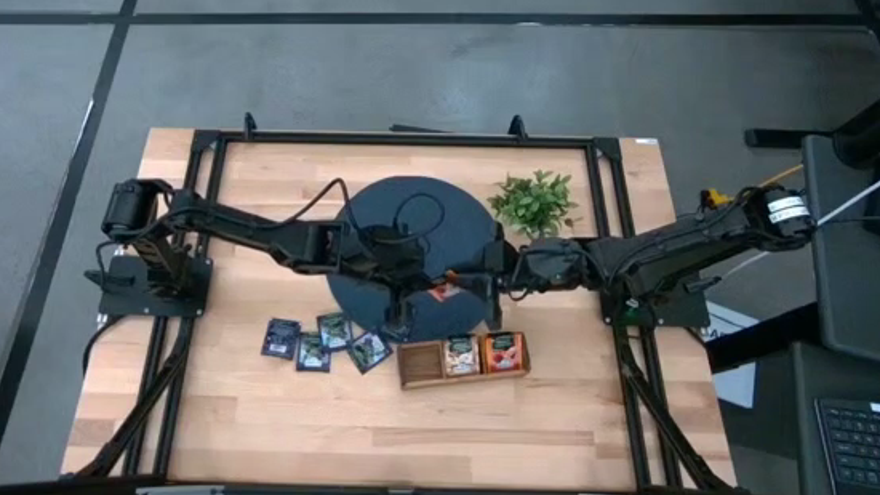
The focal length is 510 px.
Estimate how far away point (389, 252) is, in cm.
73.9
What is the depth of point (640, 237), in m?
0.76
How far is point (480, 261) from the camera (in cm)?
85.9
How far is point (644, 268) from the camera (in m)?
0.90
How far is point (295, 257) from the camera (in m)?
0.74
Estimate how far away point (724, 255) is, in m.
0.79
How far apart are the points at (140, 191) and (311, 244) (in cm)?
24.4
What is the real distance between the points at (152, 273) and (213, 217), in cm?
27.9
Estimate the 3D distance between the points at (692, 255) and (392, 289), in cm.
49.2
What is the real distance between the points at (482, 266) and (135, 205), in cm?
54.3
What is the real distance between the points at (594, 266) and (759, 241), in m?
0.22
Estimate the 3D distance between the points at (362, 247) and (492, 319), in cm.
23.6
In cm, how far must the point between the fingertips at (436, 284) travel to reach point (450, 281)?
4.3
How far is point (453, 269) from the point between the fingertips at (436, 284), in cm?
4.5
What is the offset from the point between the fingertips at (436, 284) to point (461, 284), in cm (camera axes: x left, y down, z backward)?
-3.9, -0.6, 5.0
